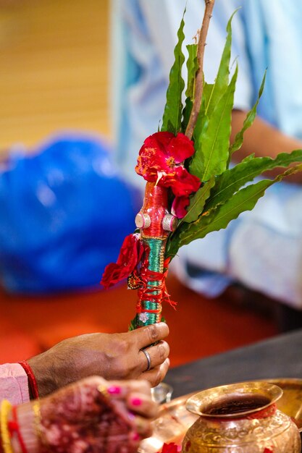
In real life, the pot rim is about 9.5 cm long.
